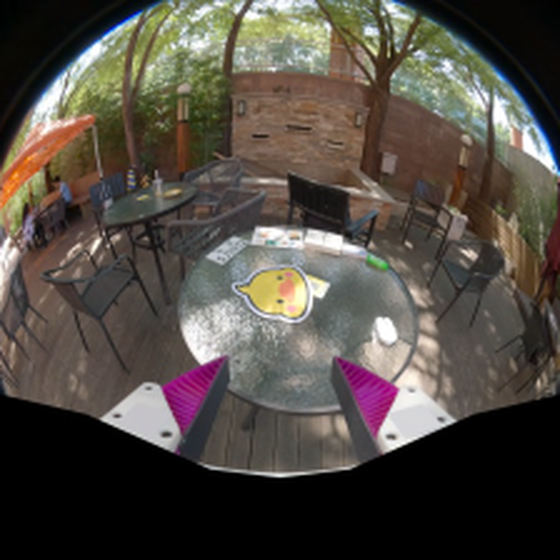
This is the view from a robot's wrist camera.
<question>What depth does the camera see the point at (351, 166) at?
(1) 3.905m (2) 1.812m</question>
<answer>1</answer>
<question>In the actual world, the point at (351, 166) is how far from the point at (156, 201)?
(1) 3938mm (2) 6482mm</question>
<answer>1</answer>
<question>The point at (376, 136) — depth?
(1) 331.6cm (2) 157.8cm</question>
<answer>1</answer>
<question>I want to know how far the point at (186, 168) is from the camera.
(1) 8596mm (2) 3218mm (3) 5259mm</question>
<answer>2</answer>
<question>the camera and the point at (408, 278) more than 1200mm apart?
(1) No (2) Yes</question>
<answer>2</answer>
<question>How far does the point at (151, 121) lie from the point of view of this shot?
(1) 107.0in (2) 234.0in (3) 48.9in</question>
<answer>1</answer>
